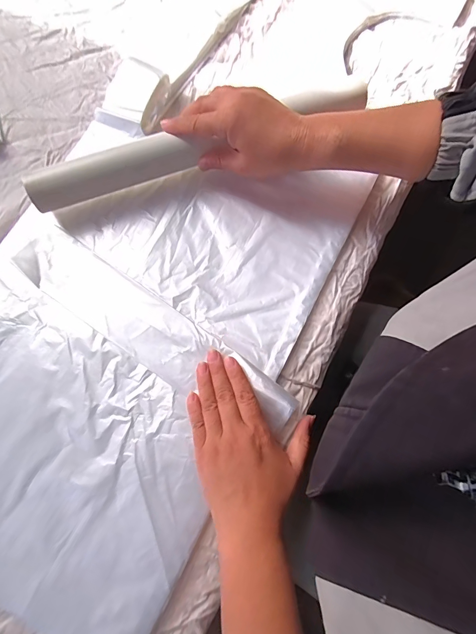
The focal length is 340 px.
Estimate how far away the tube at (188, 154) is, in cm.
35.3
